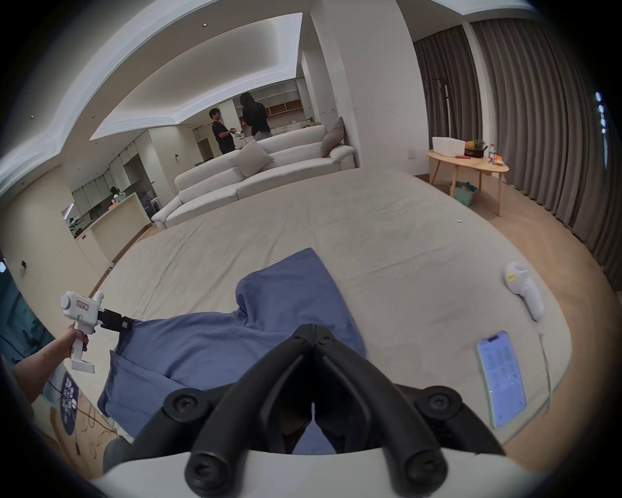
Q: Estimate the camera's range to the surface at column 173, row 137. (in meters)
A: The camera is 3.961 meters from the surface at column 173, row 137.
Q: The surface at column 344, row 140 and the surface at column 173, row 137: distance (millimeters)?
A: Around 5526 millimeters, point to point.
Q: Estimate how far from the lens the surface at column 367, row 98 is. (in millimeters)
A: Close to 1246 millimeters.
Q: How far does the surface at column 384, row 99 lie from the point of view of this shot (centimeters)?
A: Close to 124.7 centimeters.
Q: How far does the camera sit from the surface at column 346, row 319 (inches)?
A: It's 11.0 inches away.
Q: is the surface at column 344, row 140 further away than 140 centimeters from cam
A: yes
